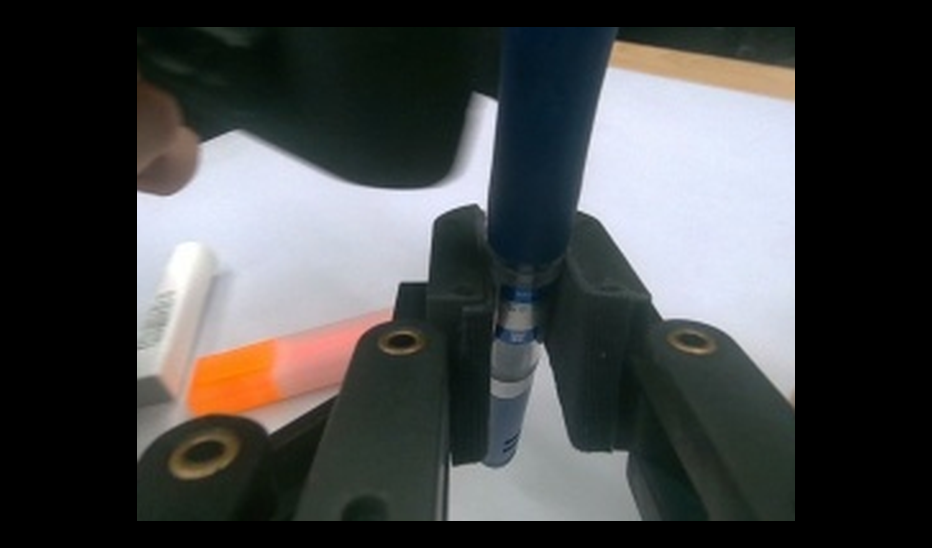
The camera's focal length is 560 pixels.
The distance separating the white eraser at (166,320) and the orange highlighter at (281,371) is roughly 6.8 centimetres.
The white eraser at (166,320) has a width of 2.3 centimetres.
